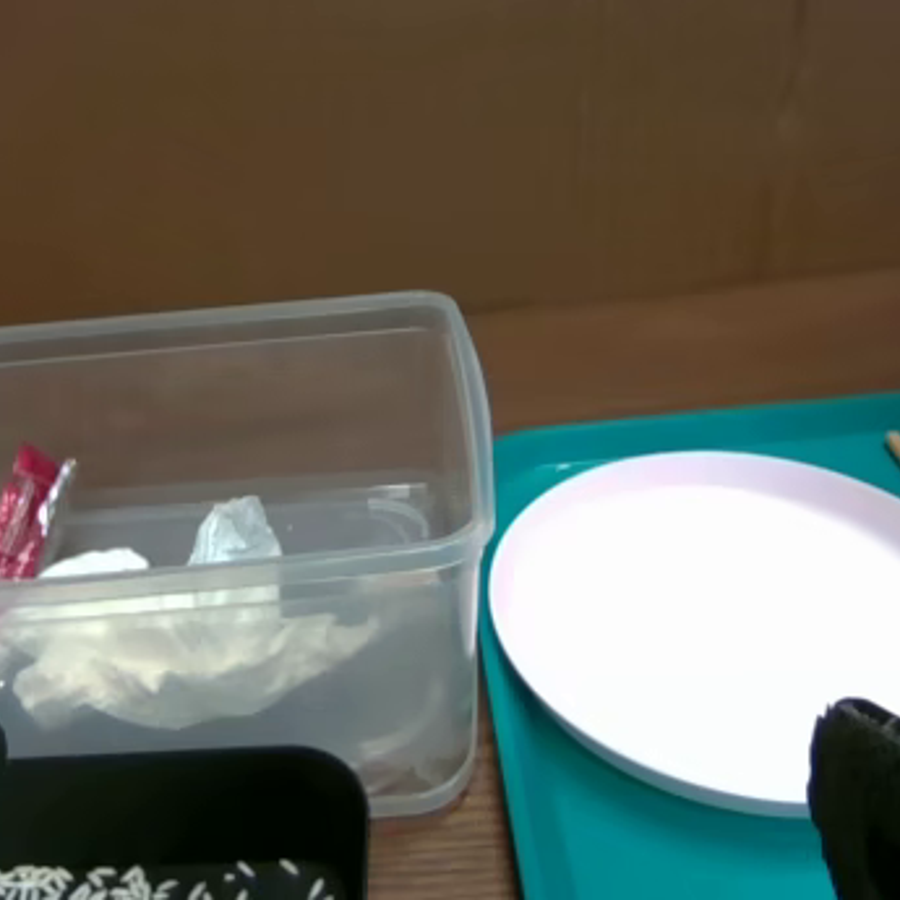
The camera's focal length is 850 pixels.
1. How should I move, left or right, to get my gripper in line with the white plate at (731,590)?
right
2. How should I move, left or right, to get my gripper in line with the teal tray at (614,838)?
right
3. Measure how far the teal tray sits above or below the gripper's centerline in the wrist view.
15.5 cm down
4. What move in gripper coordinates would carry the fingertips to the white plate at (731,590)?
12.9 cm right / 13.5 cm down / 20.8 cm forward
